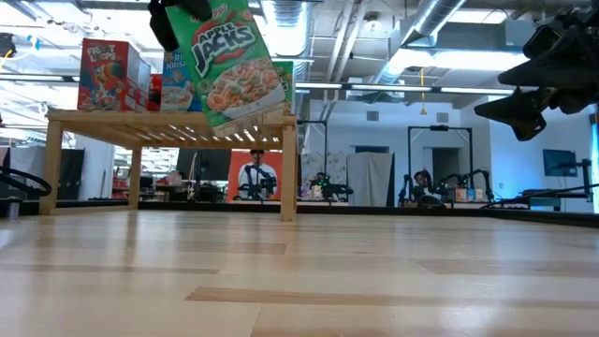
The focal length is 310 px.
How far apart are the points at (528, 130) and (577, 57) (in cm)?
10.7
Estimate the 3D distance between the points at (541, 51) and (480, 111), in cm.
10.6
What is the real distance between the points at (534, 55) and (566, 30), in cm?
4.1
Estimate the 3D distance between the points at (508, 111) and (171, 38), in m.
0.433
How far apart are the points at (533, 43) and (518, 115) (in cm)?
9.4
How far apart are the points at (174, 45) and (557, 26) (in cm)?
45.5
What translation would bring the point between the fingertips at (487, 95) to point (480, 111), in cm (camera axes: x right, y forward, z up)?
0.8, 2.7, -1.4
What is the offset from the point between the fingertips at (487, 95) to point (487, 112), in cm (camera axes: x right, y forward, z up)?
1.6, 2.6, -1.5
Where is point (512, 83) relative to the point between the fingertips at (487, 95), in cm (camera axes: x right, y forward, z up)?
0.6, -3.3, 0.5
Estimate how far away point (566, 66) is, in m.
0.310
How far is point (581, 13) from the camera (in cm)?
33.4
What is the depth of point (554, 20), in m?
0.358
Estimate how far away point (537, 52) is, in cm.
38.6
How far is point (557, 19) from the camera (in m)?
0.357
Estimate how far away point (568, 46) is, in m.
0.309
